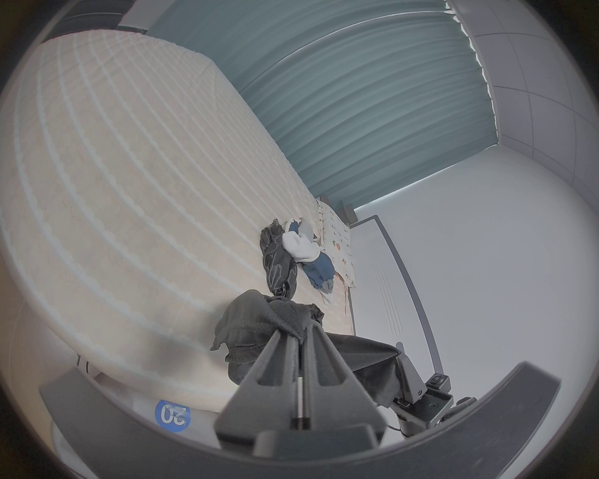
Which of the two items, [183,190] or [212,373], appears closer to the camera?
[212,373]

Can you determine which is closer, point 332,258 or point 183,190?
point 183,190

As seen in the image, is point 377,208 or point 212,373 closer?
point 212,373

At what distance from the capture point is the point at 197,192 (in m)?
0.367

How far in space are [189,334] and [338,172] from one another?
5.698ft

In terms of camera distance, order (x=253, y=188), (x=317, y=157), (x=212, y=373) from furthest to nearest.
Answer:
1. (x=317, y=157)
2. (x=253, y=188)
3. (x=212, y=373)

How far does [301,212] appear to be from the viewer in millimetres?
973

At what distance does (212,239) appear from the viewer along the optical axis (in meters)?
0.360

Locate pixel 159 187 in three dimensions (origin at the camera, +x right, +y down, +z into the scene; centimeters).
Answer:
(-30.0, -11.2, 27.2)

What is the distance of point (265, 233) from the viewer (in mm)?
535

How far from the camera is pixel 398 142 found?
51.55 inches

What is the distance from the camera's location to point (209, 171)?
42.9 cm

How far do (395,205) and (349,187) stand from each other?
52.8 centimetres

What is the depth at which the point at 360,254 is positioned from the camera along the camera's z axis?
4.256 feet

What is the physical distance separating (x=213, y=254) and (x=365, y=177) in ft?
5.596

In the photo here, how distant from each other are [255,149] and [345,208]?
49.27 inches

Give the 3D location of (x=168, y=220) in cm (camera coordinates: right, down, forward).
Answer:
(-26.7, -3.9, 27.5)

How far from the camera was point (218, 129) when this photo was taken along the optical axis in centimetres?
54.3

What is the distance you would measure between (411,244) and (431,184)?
86.6 centimetres

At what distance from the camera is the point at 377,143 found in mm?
1356

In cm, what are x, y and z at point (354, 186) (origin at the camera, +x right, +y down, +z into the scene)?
(60.9, -58.6, 168.9)

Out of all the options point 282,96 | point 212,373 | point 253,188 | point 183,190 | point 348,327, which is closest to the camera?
point 212,373

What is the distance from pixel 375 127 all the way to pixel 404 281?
1378mm
